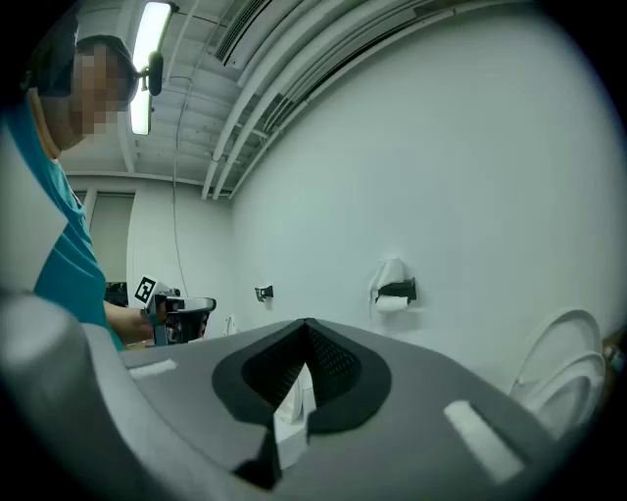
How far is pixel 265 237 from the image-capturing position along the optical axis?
1369 mm

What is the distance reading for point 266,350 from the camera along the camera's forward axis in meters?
0.066

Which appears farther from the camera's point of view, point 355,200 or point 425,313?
point 355,200

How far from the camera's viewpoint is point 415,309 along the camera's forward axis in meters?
0.525

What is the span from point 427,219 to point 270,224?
1.174m

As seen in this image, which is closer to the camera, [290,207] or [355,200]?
[355,200]

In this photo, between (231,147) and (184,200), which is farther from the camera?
(184,200)

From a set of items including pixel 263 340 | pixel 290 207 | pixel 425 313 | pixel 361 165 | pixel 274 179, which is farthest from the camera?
pixel 274 179

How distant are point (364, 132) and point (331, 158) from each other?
0.825 feet

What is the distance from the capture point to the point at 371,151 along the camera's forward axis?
2.156 feet

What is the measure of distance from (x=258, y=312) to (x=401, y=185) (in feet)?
5.553

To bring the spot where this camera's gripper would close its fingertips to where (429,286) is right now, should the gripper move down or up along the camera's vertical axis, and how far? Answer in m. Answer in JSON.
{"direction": "down", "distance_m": 0.099}

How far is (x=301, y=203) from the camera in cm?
102.6

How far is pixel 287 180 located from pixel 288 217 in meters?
0.327

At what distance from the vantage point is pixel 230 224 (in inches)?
84.46

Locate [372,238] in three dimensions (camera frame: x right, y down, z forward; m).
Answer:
(0.275, -0.049, 0.671)

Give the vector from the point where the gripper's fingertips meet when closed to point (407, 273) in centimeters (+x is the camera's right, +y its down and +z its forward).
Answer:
(39.8, 5.3, 45.4)

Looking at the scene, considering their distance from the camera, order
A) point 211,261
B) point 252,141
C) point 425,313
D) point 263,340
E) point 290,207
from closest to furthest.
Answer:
point 263,340 → point 425,313 → point 290,207 → point 252,141 → point 211,261

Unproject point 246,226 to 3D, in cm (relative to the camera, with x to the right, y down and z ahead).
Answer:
(-84.5, -27.2, 171.8)

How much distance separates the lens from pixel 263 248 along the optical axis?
1.398 metres

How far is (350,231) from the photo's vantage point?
2.482 feet

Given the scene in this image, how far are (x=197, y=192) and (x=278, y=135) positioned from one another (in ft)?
5.317

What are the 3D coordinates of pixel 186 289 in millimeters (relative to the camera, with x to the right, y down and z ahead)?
(-1640, 522, 1504)

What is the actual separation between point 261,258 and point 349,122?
4.433 feet

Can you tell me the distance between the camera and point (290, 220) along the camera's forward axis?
1.107 metres

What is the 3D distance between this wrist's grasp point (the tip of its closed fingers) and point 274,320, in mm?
1355

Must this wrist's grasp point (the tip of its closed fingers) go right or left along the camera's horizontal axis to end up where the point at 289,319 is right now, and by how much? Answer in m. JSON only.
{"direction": "left", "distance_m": 0.195}
